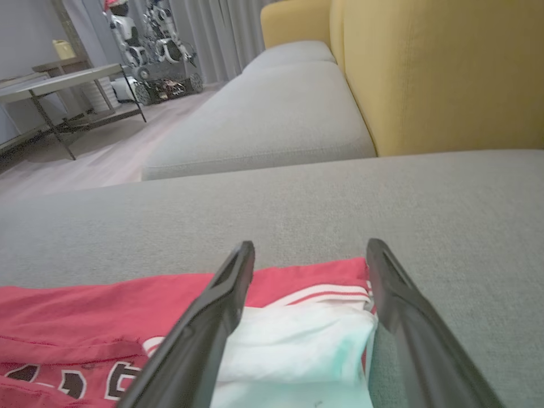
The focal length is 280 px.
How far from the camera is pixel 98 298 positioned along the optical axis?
0.827 feet

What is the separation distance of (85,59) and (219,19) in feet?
4.84

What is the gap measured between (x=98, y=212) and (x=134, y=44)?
366.9cm

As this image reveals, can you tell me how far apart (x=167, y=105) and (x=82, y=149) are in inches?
42.59

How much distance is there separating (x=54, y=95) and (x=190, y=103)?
1.12 meters

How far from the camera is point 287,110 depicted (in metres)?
0.76

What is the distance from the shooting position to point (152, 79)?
10.568 feet

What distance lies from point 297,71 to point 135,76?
2636mm

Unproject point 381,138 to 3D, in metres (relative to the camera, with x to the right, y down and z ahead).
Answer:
(0.239, -0.145, 0.601)

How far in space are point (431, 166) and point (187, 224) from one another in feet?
1.09

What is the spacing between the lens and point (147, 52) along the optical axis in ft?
11.16

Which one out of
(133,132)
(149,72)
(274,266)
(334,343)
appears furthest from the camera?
(149,72)

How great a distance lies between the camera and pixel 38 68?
102.54 inches

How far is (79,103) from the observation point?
3213 mm

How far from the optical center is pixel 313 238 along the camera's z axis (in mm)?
278

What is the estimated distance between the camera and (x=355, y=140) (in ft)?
2.02

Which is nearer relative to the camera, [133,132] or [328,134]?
[328,134]

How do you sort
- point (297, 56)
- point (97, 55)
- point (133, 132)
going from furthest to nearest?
point (97, 55), point (133, 132), point (297, 56)

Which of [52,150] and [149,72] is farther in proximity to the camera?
[149,72]

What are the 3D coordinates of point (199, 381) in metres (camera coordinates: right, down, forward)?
(-0.016, 0.039, 0.061)

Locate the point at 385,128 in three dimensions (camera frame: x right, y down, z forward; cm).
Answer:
(23.5, -15.7, 57.0)

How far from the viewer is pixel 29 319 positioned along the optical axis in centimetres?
25.6

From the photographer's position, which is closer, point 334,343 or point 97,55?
point 334,343
